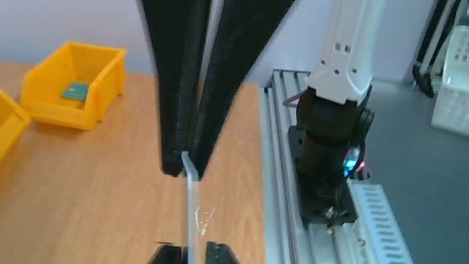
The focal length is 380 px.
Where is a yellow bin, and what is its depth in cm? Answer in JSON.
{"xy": [69, 91], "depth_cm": 70.4}
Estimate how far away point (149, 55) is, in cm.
81.0
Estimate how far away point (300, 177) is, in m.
0.534
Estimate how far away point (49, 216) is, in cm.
47.2
